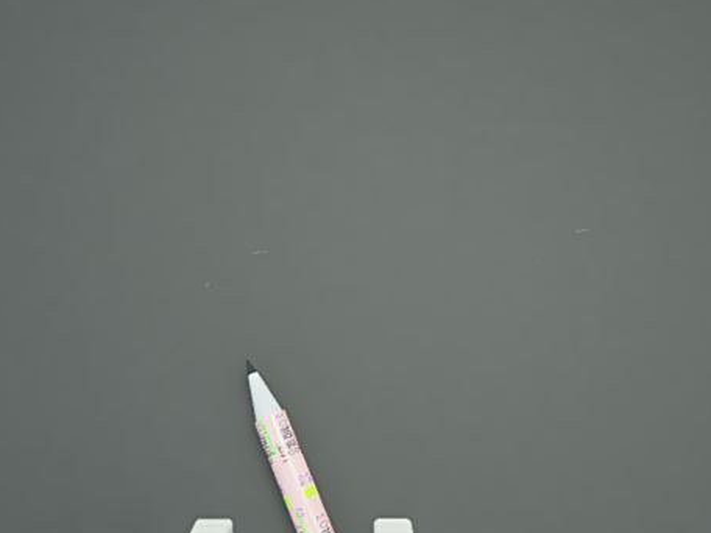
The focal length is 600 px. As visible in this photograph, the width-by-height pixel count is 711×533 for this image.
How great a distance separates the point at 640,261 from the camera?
37.0 cm

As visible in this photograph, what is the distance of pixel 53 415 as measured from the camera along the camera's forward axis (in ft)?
1.10

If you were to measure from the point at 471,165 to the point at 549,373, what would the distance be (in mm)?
135

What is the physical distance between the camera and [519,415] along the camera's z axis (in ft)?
1.13

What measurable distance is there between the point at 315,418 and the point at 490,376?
0.10m

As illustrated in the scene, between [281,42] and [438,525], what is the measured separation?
0.31 meters

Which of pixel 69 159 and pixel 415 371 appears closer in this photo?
pixel 415 371

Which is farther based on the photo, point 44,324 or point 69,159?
point 69,159

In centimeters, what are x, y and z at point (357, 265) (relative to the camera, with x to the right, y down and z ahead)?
(0.1, 0.0, 36.3)

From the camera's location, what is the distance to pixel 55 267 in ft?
1.17

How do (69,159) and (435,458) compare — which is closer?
(435,458)

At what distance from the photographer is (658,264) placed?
37.0 cm

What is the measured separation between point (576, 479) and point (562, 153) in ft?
0.65

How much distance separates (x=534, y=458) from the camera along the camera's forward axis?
1.115 ft

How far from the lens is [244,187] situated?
1.220ft

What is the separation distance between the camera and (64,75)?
38.5 centimetres

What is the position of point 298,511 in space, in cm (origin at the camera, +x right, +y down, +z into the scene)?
(-3.0, 12.8, 31.3)
